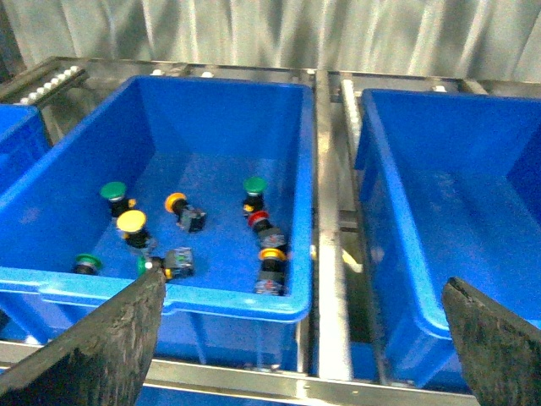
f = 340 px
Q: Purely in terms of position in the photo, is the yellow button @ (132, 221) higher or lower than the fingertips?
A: higher
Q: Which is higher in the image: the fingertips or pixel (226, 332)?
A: the fingertips
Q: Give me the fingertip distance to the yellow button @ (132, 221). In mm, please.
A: around 436 mm
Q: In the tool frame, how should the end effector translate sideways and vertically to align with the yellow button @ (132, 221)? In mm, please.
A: left 207 mm; down 189 mm
